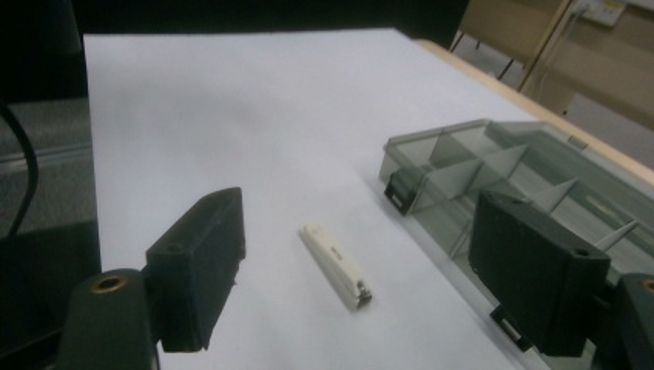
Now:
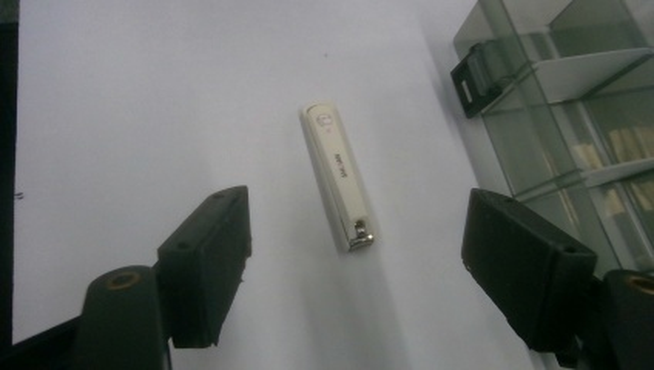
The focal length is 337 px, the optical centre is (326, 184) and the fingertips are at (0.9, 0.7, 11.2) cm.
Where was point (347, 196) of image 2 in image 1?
[347, 268]
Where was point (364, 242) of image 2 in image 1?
[366, 299]
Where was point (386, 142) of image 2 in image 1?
[359, 239]
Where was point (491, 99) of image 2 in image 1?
[412, 200]
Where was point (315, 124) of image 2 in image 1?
[312, 234]
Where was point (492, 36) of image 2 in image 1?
[400, 167]
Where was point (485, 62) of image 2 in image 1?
[400, 180]
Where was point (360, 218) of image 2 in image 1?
[359, 279]
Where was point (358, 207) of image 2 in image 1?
[356, 272]
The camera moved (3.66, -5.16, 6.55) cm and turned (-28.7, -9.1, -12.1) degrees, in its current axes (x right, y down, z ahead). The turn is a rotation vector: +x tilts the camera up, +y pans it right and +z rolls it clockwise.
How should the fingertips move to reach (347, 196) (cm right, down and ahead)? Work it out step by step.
Match in image 1: (347, 268)
Lens distortion: small
Corrected for the turn = (347, 268) rotated by (28.7, 9.1, 12.1) degrees = (402, 105)
Parallax in y = 105 - 196 = -91 px
Pixels from centre = 105 - 184 = -79 px
Depth = (focal length × move down - pixels from centre × move ahead) / parallax = (337 × (-5.16) - (-79) × 6.55) / (-91) = (-1738.92 - (-517.45)) / (-91) = -1221.47 / (-91) = 13.4 cm
Right of the camera = (x - centre x) × depth / focal length = (347 - 326) × 13.4 / 337 = 0.8 cm
Down from the camera = (y - centre y) × depth / focal length = (196 - 184) × 13.4 / 337 = 0.5 cm
From the fingertips = (right, down, depth) - fingertips = (0.8, 0.5, 13.4) - (0.9, 0.7, 11.2) = (-0.1, -0.2, 2.2) cm
Would closing now pinch that exact spot? no
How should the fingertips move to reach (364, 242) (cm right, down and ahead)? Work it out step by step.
Match in image 1: (366, 299)
Lens distortion: small
Corrected for the turn = (366, 299) rotated by (28.7, 9.1, 12.1) degrees = (412, 139)
Parallax in y = 139 - 242 = -103 px
Pixels from centre = 139 - 184 = -45 px
Depth = (focal length × move down - pixels from centre × move ahead) / parallax = (337 × (-5.16) - (-45) × 6.55) / (-103) = (-1738.92 - (-294.75)) / (-103) = -1444.17 / (-103) = 14.0 cm
Right of the camera = (x - centre x) × depth / focal length = (364 - 326) × 14.0 / 337 = 1.6 cm
Down from the camera = (y - centre y) × depth / focal length = (242 - 184) × 14.0 / 337 = 2.4 cm
From the fingertips = (right, down, depth) - fingertips = (1.6, 2.4, 14.0) - (0.9, 0.7, 11.2) = (0.7, 1.7, 2.8) cm
Would closing now pinch that exact spot? no
